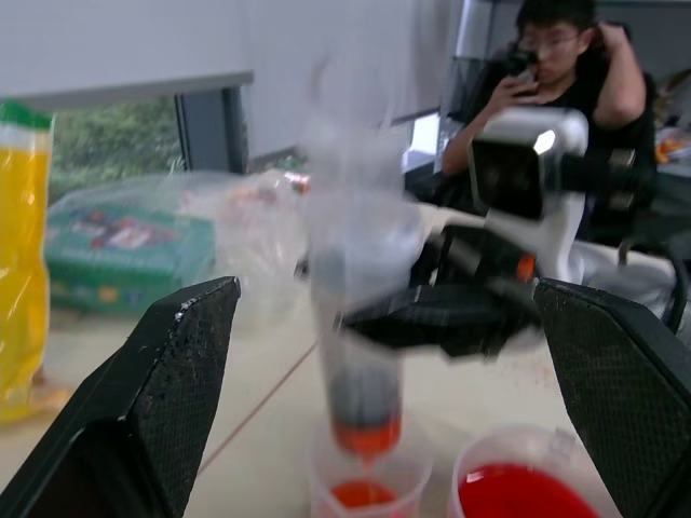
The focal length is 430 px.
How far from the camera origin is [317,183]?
0.15 meters

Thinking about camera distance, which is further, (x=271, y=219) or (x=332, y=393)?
(x=271, y=219)

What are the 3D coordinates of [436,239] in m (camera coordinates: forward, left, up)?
(0.206, -0.045, 0.011)

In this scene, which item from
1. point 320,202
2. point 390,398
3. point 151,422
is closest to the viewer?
point 151,422

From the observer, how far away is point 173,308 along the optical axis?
7.5 centimetres

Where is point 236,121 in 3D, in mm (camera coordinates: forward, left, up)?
(1039, 256, 340)

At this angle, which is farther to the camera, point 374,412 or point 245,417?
point 245,417

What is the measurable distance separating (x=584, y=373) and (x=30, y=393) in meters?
0.40

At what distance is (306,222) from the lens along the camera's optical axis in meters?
0.15

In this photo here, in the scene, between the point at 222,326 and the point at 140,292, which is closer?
the point at 222,326

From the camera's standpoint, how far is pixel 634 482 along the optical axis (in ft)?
0.21

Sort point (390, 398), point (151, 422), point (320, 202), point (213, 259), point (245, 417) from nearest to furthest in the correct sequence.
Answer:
point (151, 422) → point (320, 202) → point (390, 398) → point (245, 417) → point (213, 259)

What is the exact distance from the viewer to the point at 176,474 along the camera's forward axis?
0.07 meters

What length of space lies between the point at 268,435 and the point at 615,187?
0.967 feet

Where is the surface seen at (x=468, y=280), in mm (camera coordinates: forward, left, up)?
(189, -56, -8)

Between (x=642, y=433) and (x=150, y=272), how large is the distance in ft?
1.40

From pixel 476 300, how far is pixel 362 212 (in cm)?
6.1

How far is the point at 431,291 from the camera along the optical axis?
0.16 meters

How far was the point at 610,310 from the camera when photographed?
75mm

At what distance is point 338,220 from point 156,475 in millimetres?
98

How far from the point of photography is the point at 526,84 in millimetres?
1017

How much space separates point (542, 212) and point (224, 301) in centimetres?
14.7

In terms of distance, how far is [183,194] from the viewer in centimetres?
52.9
